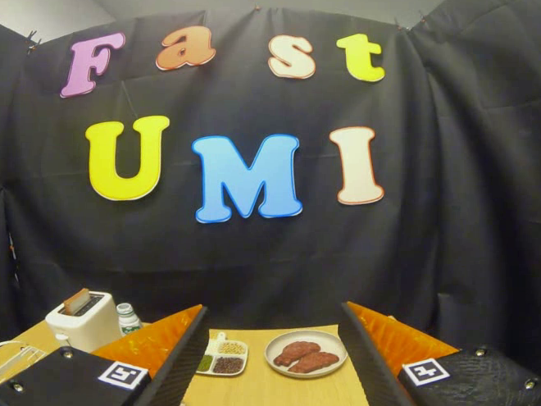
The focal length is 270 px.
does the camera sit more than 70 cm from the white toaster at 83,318 no
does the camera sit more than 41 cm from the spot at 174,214 yes
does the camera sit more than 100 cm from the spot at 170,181 no
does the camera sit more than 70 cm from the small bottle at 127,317 no
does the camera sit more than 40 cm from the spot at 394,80 yes
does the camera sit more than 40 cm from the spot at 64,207 yes
